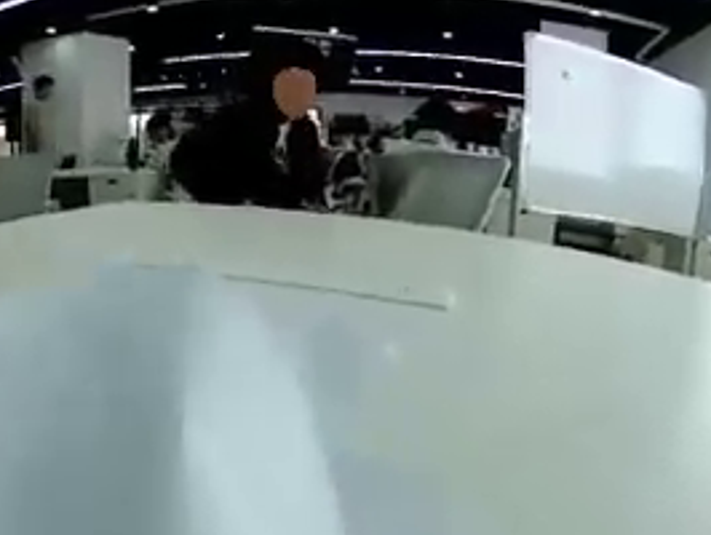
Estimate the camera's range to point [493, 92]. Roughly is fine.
I'd estimate 221 inches.
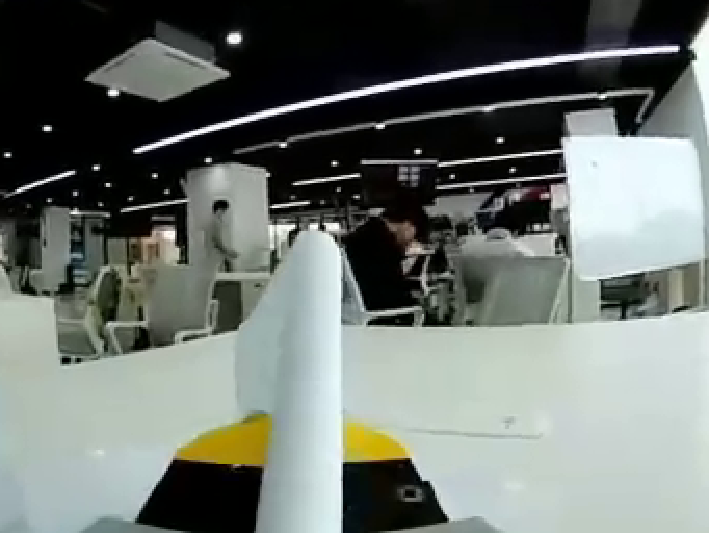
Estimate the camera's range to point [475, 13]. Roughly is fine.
I'd estimate 125 inches.
